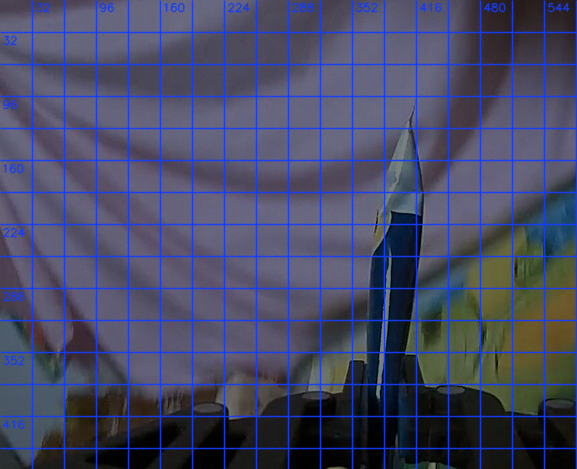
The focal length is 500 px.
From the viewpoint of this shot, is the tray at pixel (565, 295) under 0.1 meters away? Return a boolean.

False

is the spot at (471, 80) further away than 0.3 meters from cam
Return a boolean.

True

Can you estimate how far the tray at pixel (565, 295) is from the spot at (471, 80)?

0.207 meters.

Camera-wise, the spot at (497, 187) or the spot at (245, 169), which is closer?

The spot at (497, 187).

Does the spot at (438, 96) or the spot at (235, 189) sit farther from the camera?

The spot at (235, 189).

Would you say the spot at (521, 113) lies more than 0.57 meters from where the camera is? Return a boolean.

False

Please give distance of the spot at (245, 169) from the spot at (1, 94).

0.485 meters.

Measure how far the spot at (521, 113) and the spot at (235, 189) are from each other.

0.309 meters.

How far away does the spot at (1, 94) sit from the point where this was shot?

0.694 meters.

